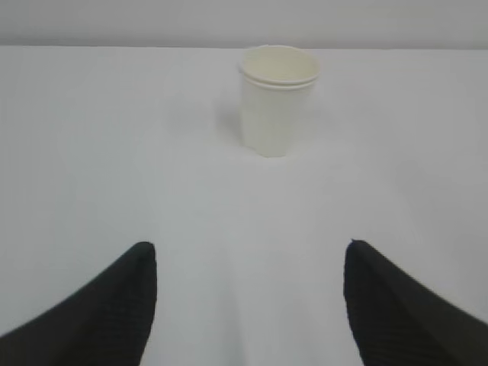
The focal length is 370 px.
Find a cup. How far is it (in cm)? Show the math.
Location: (280, 74)
Opposite edges: (248, 146), (288, 46)
Size in pixels = √((288 − 248)² + (146 − 46)²) = 108 px
True size ≈ 10.1 cm
Depth = focal length × true size / size in pixels = 370 × 10.1 / 108 = 34.6 cm
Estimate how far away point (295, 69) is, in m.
0.355
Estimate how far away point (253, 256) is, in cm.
27.8
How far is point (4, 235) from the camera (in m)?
0.276
